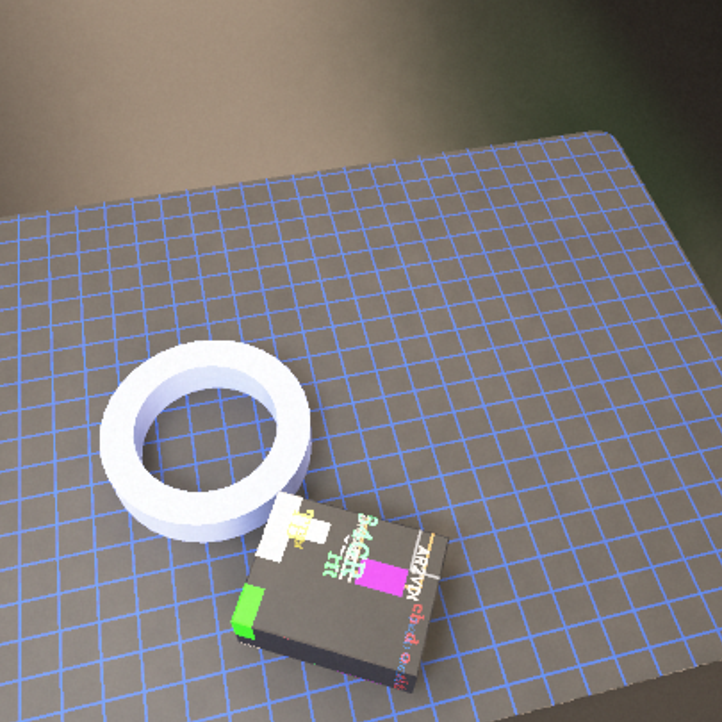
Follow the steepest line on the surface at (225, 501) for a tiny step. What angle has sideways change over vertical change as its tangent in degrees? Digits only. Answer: 90
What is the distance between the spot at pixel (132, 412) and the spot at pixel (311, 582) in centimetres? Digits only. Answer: 14
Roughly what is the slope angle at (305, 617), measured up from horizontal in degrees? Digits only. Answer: 0
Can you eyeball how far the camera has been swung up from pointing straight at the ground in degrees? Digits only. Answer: 33
